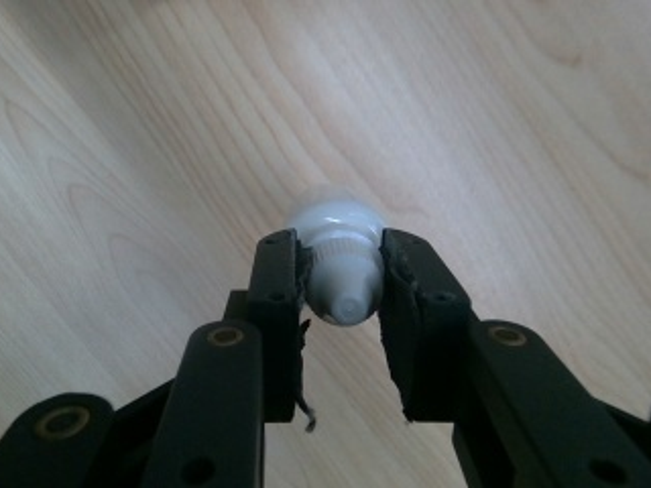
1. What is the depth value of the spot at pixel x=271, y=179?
8.0 inches.
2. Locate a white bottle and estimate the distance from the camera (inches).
x=336, y=263, 3.9 inches
